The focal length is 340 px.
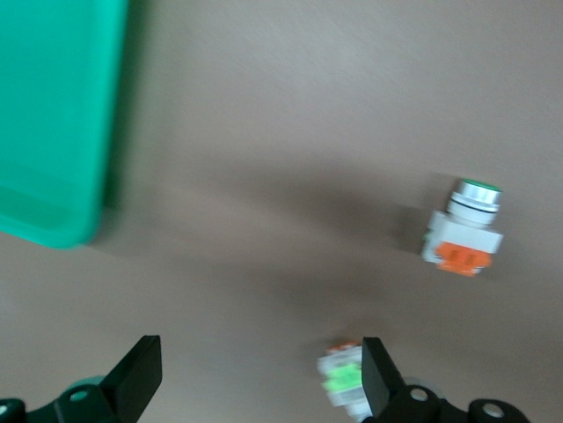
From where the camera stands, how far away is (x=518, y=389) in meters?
0.28

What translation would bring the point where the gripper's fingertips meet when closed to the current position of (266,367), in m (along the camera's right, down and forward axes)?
(-0.006, 0.078, 0.149)

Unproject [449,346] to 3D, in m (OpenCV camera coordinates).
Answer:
(0.138, 0.109, 0.282)

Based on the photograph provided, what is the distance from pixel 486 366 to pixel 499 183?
6.10 inches

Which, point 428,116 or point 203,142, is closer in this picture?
point 428,116

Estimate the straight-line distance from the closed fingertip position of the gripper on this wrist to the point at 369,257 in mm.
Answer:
134

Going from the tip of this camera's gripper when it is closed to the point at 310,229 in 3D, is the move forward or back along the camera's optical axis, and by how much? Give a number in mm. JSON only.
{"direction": "forward", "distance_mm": 105}

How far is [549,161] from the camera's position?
0.763 ft

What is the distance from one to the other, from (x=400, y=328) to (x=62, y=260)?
1.008 ft

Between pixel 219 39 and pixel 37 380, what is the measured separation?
1.272ft

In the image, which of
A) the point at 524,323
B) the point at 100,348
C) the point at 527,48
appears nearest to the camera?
the point at 527,48

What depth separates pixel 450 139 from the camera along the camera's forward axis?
0.24 metres

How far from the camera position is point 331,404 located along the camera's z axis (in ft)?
1.04

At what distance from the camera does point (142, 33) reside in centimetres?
24.4

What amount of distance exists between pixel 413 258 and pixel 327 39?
17.2cm

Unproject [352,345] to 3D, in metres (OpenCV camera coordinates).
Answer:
(0.058, 0.111, 0.290)

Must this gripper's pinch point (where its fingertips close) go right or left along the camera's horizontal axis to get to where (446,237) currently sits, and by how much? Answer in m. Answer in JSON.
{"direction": "right", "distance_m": 0.121}

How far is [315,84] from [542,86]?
0.15 meters

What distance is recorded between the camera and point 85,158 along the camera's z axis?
244 millimetres

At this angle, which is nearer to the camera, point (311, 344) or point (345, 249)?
point (345, 249)

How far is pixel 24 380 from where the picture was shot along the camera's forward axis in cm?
36.1

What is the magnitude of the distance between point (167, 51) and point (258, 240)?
156 mm

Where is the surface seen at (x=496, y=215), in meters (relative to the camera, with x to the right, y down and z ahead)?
(0.155, 0.000, 0.247)

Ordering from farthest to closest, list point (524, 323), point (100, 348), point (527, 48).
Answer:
point (100, 348) > point (524, 323) > point (527, 48)

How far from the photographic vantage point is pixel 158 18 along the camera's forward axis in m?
0.24

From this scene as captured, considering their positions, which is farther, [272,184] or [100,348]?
[100,348]

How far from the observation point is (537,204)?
0.24 metres
